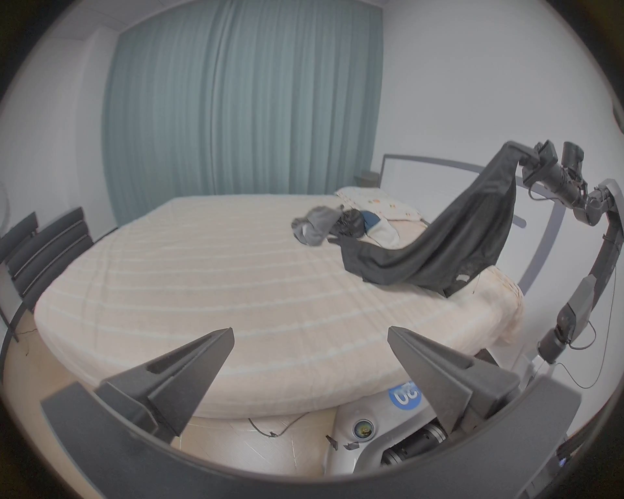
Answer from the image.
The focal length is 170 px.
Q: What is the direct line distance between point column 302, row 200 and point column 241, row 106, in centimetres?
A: Somewhere around 113.6 cm.
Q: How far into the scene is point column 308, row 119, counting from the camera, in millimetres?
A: 1377 mm, roughly.
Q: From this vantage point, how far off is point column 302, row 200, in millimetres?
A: Depth: 1269 mm.
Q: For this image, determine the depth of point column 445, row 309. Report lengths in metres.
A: That's 0.381 m.
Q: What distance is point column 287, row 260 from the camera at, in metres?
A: That's 0.549 m.
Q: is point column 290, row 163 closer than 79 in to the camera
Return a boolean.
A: true
